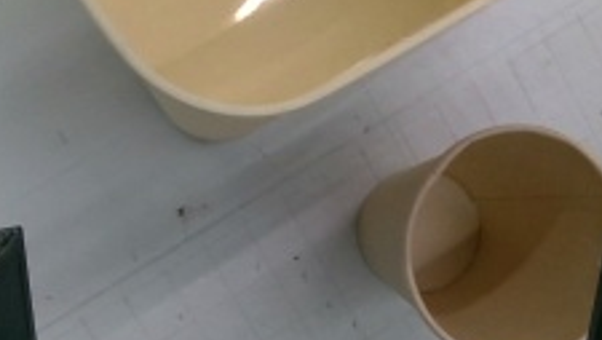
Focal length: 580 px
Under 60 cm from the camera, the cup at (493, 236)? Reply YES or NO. YES
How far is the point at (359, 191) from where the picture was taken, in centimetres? 25.4 cm
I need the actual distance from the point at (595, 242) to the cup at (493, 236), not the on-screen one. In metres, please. 0.058 m
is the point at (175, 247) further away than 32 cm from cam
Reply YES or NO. NO
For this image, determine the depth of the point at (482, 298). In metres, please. 0.233 m
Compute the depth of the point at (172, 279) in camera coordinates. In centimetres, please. 23.6 cm
